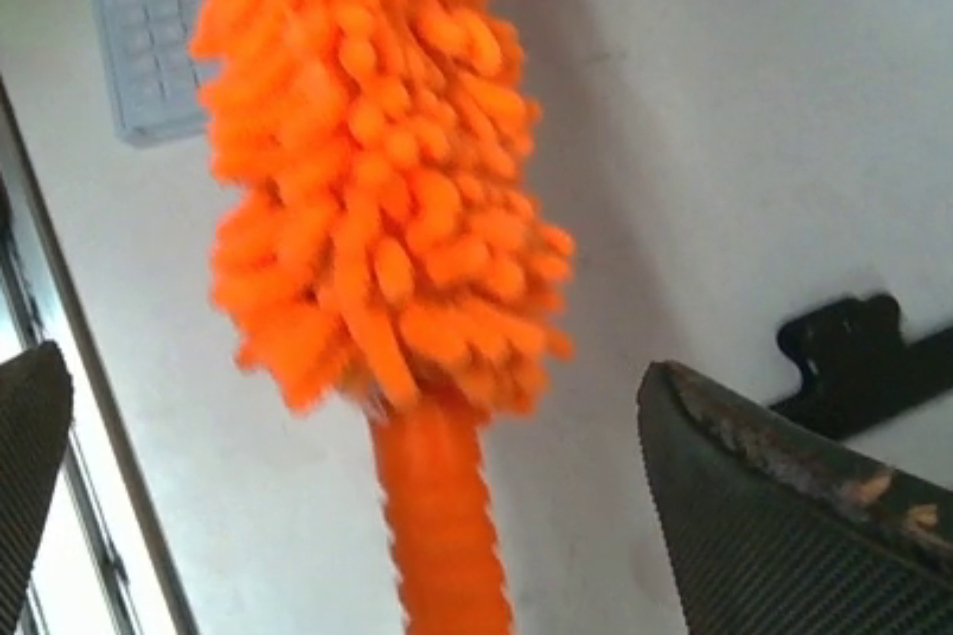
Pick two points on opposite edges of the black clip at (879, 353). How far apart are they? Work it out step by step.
Actual size: about 4.2 cm
Endpoints: (857, 300), (904, 414)
Apparent size = sqrt((904 - 857)^2 + (414 - 300)^2) = 123 px
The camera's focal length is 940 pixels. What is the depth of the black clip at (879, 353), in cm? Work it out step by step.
Depth = focal length * actual size / apparent size = 940 * 4.2 / 123 = 32.1 cm
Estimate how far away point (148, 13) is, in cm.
35.2
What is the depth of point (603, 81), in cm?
35.6
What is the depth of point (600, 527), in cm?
31.1
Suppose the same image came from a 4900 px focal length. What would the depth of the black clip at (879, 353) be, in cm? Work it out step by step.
Depth = focal length * actual size / apparent size = 4900 * 4.2 / 123 = 167.3 cm
